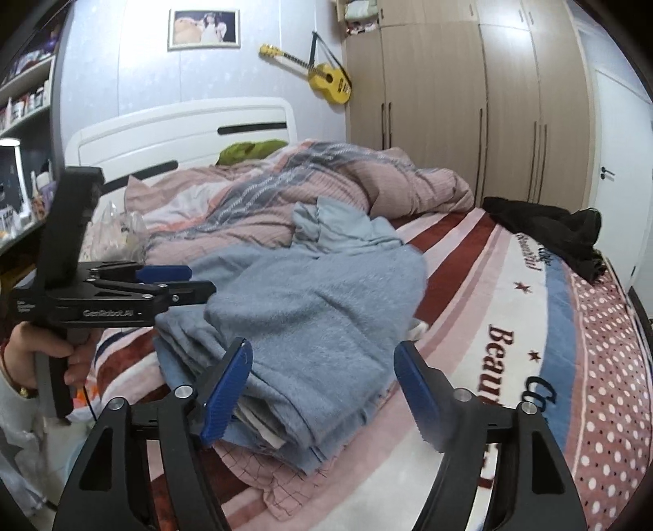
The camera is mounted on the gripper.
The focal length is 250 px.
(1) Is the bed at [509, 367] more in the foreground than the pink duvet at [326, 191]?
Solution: Yes
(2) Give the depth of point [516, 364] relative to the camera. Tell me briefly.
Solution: 28.6cm.
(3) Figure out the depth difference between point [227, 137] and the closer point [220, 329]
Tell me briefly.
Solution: Point [227, 137] is 105.9cm farther back.
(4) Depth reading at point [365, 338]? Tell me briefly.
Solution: It's roughly 16.6cm from the lens.
